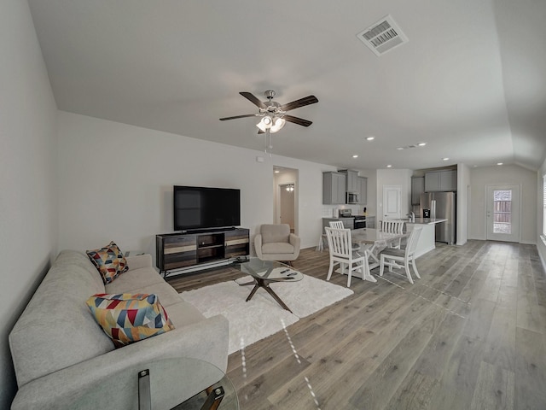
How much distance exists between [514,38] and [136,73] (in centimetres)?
321

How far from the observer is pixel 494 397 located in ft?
5.08

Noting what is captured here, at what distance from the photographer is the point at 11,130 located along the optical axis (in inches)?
47.3

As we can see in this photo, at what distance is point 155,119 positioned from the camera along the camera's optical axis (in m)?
3.43

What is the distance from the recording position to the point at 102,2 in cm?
145

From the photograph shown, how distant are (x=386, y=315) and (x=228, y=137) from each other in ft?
12.6

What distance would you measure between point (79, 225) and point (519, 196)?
1174 centimetres

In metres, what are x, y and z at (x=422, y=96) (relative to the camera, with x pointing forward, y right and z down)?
(2.62, 1.78, -1.28)

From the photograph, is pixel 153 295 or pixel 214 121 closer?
pixel 153 295

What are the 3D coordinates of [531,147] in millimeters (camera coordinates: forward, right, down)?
(4371, 5125, -1144)

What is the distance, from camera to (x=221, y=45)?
182cm

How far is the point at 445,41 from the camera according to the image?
1.72 metres

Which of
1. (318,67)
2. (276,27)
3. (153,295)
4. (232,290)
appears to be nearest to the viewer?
(153,295)

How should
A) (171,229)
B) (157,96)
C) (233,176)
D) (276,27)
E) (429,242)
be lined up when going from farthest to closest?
(429,242)
(233,176)
(171,229)
(157,96)
(276,27)

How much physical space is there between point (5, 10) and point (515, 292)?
19.5 feet

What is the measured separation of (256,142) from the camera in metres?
4.62

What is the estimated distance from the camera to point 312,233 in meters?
6.81

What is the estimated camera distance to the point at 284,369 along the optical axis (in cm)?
181

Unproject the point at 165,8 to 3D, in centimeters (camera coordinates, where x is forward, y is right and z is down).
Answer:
(149, -73, -133)

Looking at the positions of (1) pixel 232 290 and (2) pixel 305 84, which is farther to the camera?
(1) pixel 232 290

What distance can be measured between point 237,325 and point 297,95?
8.86 feet

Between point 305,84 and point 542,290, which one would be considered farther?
point 542,290

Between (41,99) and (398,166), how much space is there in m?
8.55
